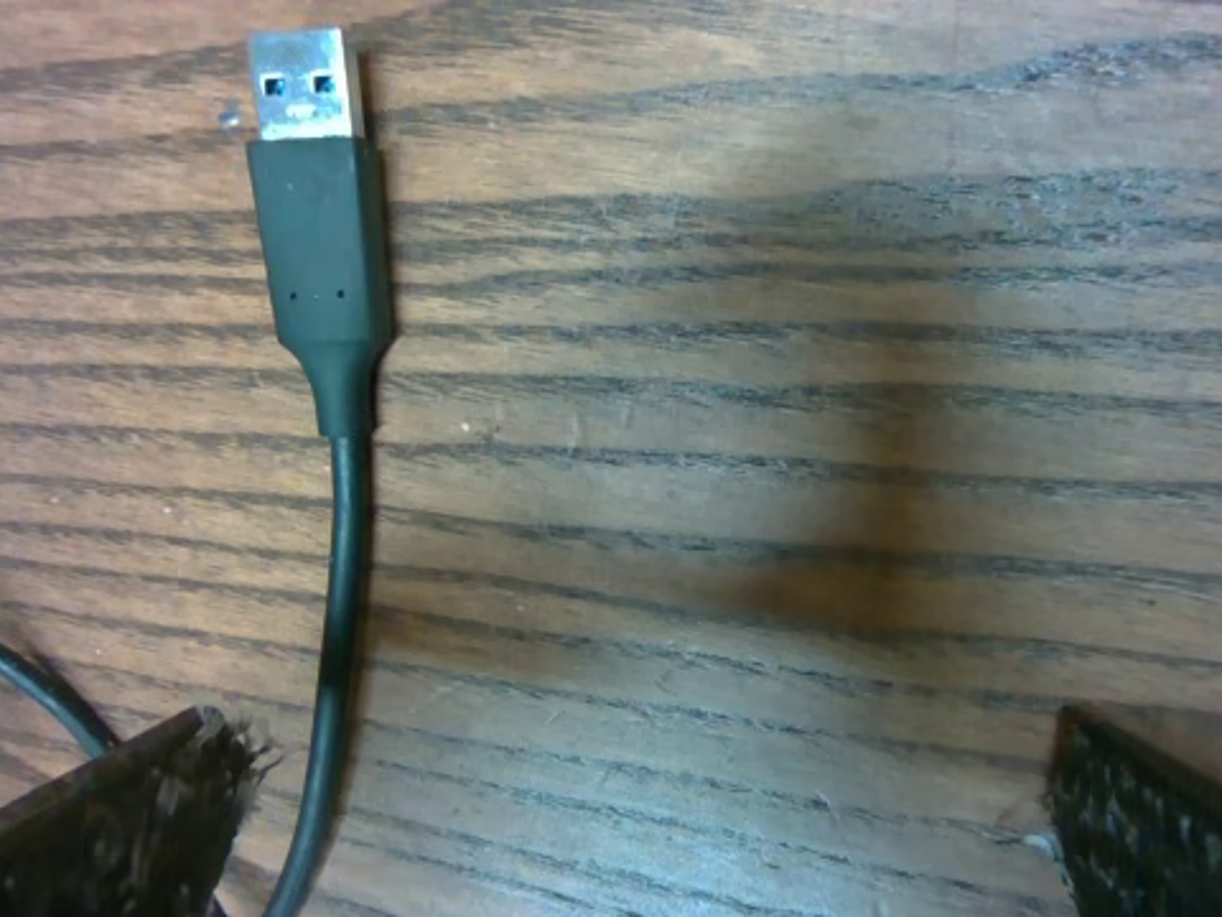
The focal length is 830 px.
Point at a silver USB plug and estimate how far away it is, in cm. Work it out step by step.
Pixel: (301, 62)
Endpoints: (254, 89), (358, 81)
Apparent size = sqrt((358 - 254)^2 + (89 - 81)^2) = 104 px
Real size ≈ 1.3 cm
Depth = focal length * real size / apparent size = 830 * 1.3 / 104 = 10.4 cm
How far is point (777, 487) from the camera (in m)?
0.100
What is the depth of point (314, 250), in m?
0.100
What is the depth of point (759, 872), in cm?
10.7
